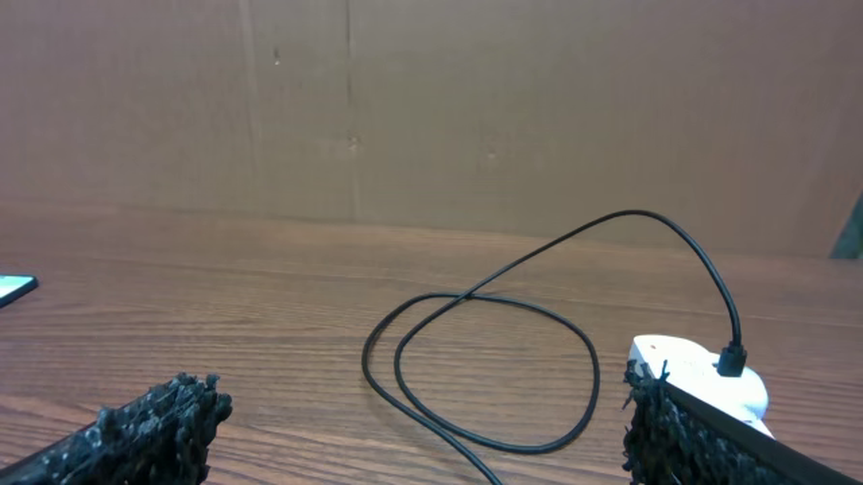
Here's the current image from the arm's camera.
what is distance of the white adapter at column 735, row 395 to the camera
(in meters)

0.274 m

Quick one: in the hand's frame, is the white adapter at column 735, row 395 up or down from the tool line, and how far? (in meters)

0.132 m down

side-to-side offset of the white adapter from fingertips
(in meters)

0.194 m right

